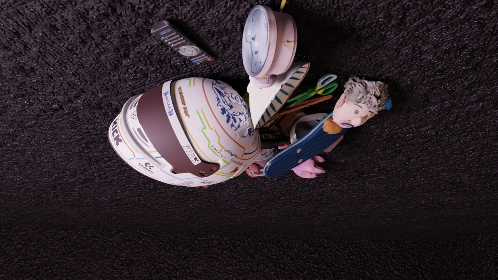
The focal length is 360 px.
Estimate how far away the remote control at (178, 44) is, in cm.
68.8
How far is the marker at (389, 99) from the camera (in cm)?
85.9
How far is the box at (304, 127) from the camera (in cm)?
101.2
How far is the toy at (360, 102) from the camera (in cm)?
82.2
